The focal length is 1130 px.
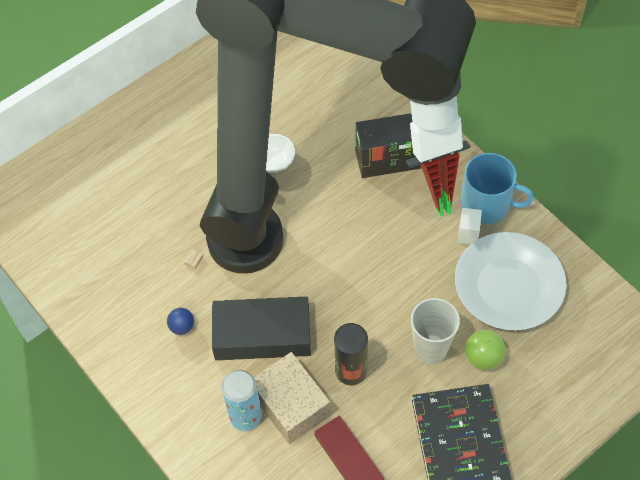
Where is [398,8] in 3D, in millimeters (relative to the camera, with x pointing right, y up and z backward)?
(102, 301, -1471)

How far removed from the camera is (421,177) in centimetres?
206.5

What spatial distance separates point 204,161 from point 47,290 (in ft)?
1.219

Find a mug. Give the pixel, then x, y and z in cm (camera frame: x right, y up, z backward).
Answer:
(491, 180), at (30.9, 10.7, -204.2)

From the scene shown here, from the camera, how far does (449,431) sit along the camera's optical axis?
5.893 feet

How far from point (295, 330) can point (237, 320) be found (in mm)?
98

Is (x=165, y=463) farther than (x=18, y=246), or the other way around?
(x=18, y=246)

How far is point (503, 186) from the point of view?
79.97 inches

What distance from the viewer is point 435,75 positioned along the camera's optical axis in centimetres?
148.5

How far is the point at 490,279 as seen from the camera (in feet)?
6.406

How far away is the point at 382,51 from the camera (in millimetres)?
1471

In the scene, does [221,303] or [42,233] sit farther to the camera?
[42,233]

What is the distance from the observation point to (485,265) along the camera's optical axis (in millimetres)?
1966

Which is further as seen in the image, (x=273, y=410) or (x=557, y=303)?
(x=557, y=303)

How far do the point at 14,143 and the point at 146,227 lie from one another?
0.987 ft

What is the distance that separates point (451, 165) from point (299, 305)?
1.293ft

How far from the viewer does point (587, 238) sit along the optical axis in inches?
106.04

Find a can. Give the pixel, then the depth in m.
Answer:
(242, 400), 1.717 m

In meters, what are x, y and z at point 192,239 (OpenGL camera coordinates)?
(-0.227, 0.001, -2.012)
